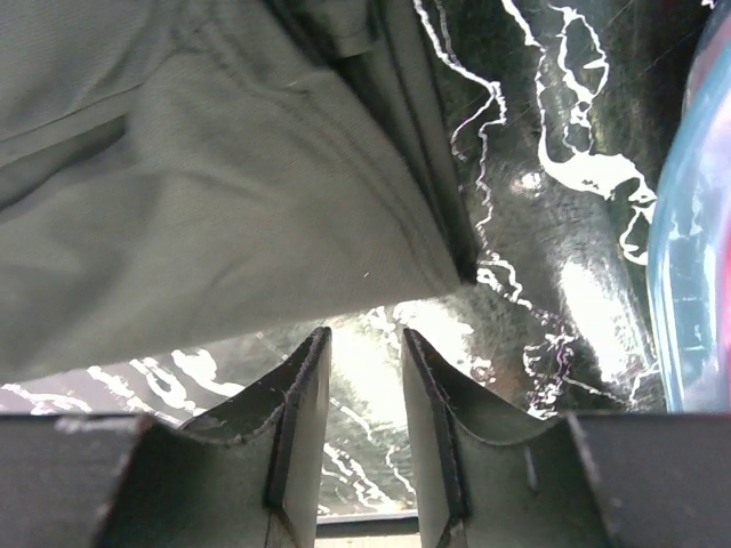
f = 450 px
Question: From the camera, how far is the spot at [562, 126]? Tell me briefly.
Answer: Roughly 13.7 centimeters from the viewpoint.

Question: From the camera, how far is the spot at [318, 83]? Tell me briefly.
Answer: Roughly 13.2 centimeters from the viewpoint.

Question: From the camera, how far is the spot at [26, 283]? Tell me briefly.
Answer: Roughly 22.6 centimeters from the viewpoint.

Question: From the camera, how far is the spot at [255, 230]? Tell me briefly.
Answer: Roughly 17.9 centimeters from the viewpoint.

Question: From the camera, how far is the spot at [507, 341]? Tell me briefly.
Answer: Roughly 20.5 centimeters from the viewpoint.

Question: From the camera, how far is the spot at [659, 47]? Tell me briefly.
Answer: Roughly 12.0 centimeters from the viewpoint.

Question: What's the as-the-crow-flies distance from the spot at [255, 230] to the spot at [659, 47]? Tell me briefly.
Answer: Looks like 14.4 centimeters.

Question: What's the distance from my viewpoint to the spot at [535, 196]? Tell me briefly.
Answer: It's roughly 15.5 centimeters from the lens.

